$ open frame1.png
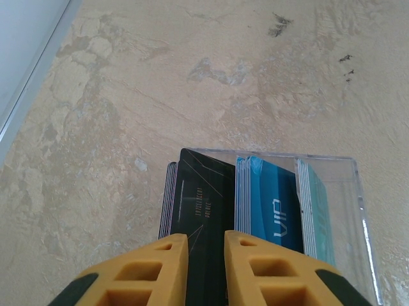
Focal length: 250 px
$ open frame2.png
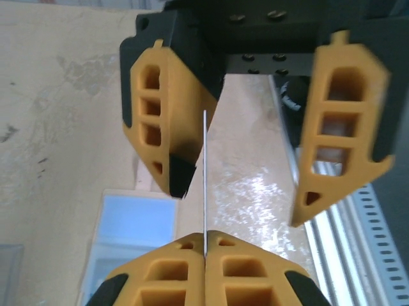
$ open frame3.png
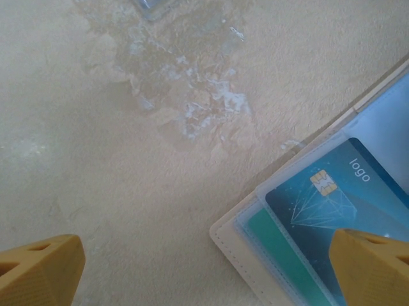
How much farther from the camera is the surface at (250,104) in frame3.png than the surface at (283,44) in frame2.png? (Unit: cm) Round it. 3 cm
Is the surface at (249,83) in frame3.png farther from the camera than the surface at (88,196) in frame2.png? no
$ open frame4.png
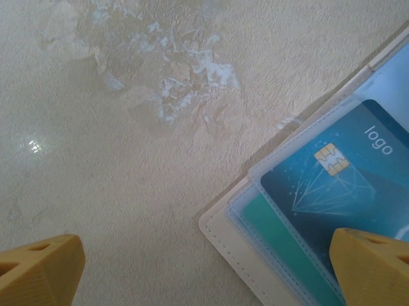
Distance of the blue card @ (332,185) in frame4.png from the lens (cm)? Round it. around 10 cm
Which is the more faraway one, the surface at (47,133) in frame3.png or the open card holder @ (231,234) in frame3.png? the surface at (47,133) in frame3.png
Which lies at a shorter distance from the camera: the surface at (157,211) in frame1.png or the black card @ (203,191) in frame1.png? the black card @ (203,191) in frame1.png
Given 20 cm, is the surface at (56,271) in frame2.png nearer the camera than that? no
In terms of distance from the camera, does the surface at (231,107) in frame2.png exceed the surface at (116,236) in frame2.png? yes
